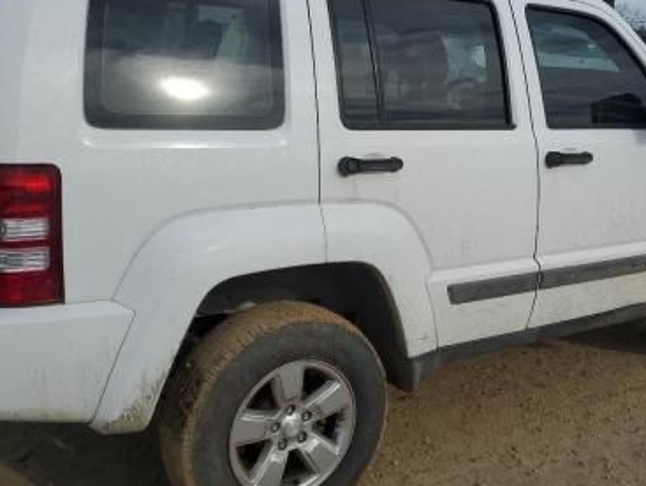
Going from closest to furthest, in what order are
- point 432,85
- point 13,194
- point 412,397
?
1. point 13,194
2. point 432,85
3. point 412,397

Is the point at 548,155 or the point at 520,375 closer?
the point at 548,155

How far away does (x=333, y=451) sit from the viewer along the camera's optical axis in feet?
10.2

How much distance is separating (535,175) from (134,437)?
1.97m

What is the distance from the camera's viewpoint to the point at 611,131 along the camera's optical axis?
366 centimetres

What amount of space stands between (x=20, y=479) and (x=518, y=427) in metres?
2.02

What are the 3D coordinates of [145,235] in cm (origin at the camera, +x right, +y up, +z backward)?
(-52, 2, -268)

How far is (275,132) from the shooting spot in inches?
112

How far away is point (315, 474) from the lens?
3.09 m

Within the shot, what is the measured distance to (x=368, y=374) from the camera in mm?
3095

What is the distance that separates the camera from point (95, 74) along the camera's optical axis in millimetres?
2616

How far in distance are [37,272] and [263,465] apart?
97 centimetres

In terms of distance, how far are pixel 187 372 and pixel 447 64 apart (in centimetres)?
145

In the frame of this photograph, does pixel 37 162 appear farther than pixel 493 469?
No

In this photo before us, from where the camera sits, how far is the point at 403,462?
358cm

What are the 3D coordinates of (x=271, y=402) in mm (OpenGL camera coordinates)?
(-166, -525, -2997)

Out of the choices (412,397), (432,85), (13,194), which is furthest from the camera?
(412,397)

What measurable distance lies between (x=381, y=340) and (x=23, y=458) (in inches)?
58.9

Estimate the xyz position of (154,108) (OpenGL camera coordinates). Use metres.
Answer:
(-0.50, 0.40, -2.69)

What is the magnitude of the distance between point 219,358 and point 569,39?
6.53 ft

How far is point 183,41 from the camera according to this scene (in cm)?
277

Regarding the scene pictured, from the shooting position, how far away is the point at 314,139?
9.53ft

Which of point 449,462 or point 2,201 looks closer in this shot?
point 2,201
